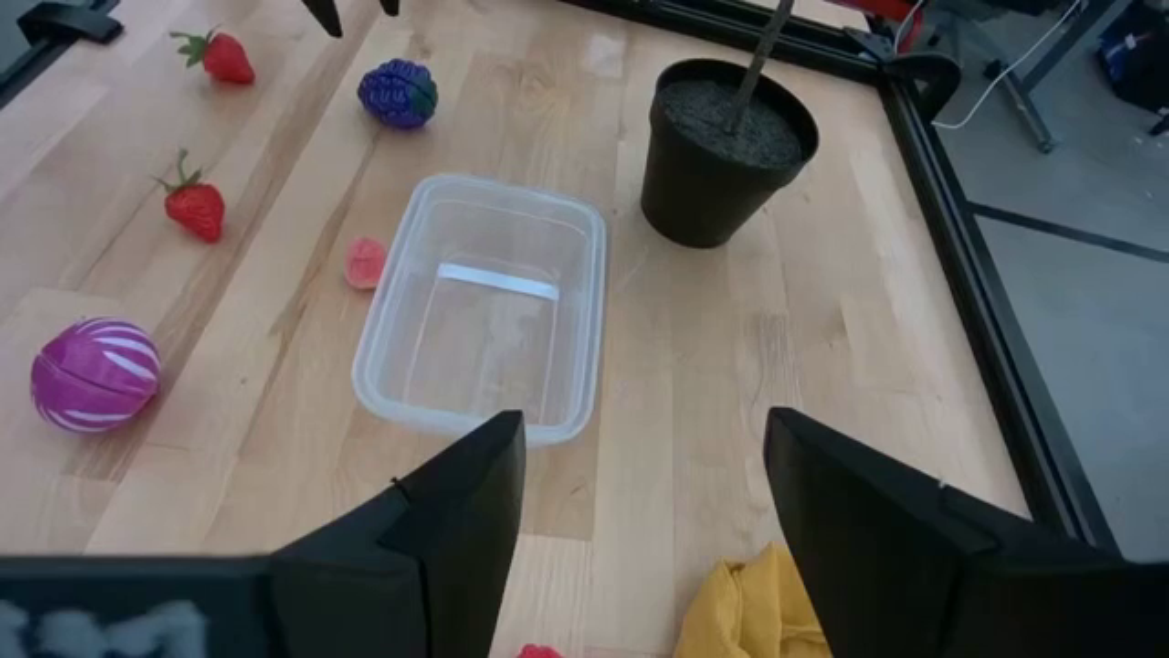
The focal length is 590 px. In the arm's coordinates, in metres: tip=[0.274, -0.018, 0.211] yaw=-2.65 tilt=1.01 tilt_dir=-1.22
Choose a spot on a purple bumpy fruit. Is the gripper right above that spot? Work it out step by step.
Purple bumpy fruit: pixel (395, 90)
Going straight down, the gripper lands at: (512, 638)
Offset right in the picture ≈ -0.118 m
Offset up in the picture ≈ 0.349 m
Picture right, in the arm's axes = (cos(yaw), sin(yaw)) = (cos(-2.65), sin(-2.65)) = (-0.882, -0.472)
Picture up, in the arm's axes = (-sin(yaw), cos(yaw)) = (0.472, -0.882)
Move = offset right × picture right + offset up × picture up = -0.118 × (-0.882, -0.472) + 0.349 × (0.472, -0.882) = (0.269, -0.252) m
Goal = tip + move = (0.274, -0.018) + (0.269, -0.252) = (0.543, -0.270) m
Length of the move = √(0.269² + (-0.252)²) = 0.369 m
Lined up (within 0.02 m)? 0.369 ≥ 0.02, so no
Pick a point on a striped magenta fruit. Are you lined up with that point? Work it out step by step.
Striped magenta fruit: pixel (95, 366)
Going straight down, the gripper lands at: (512, 638)
Offset right in the picture ≈ -0.204 m
Offset up in the picture ≈ 0.097 m
Picture right, in the arm's axes = (cos(yaw), sin(yaw)) = (cos(-2.65), sin(-2.65)) = (-0.882, -0.472)
Picture up, in the arm's axes = (-sin(yaw), cos(yaw)) = (0.472, -0.882)
Move = offset right × picture right + offset up × picture up = -0.204 × (-0.882, -0.472) + 0.097 × (0.472, -0.882) = (0.226, 0.011) m
Goal = tip + move = (0.274, -0.018) + (0.226, 0.011) = (0.500, -0.007) m
Length of the move = √(0.226² + 0.011²) = 0.226 m
Lined up (within 0.02 m)? 0.226 ≥ 0.02, so no
